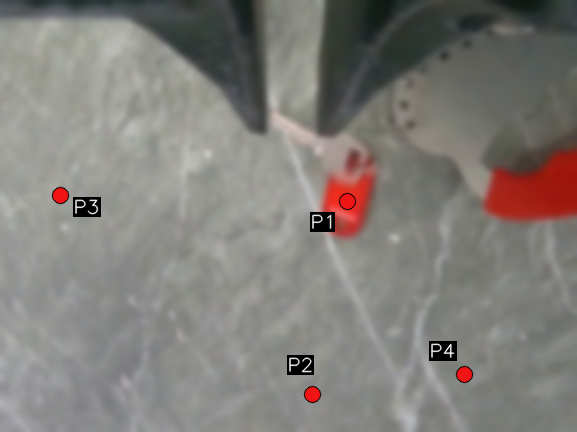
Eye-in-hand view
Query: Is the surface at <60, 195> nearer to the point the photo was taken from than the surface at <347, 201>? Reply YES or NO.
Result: NO
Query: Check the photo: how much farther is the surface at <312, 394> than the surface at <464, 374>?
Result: 47 millimeters
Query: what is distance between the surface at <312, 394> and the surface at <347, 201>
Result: 132 millimeters
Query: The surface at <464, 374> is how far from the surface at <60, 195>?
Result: 267 millimeters
